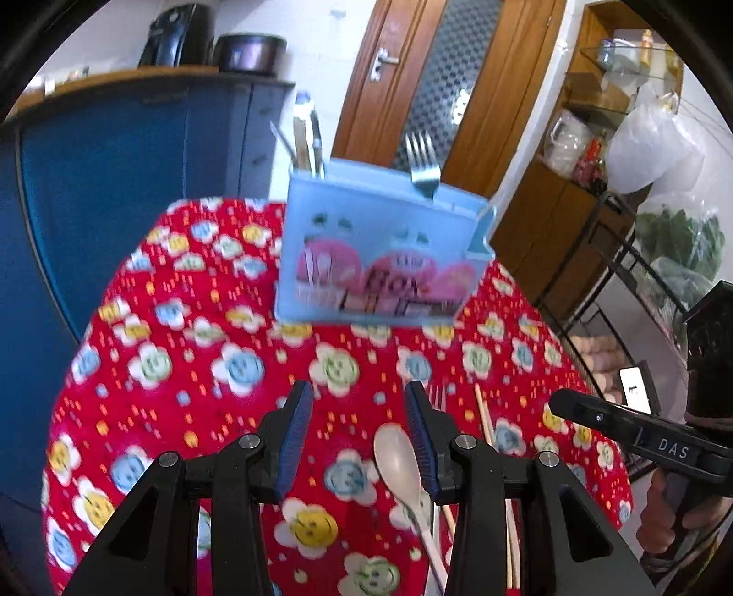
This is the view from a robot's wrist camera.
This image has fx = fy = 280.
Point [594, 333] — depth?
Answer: about 20.8 inches
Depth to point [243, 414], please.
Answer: about 7.0 inches
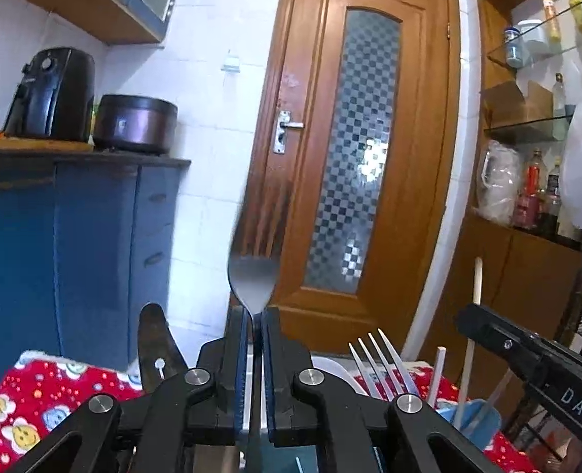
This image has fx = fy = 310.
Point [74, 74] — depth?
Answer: about 24.4 inches
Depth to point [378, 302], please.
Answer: about 54.5 inches
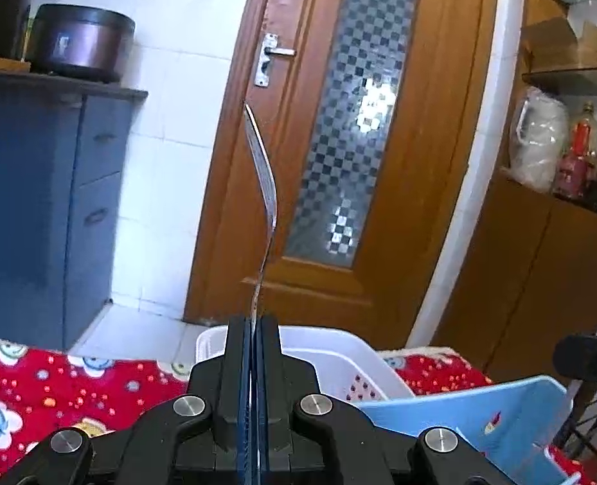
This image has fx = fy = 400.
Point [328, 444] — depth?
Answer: about 2.9 inches
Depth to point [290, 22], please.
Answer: about 45.0 inches
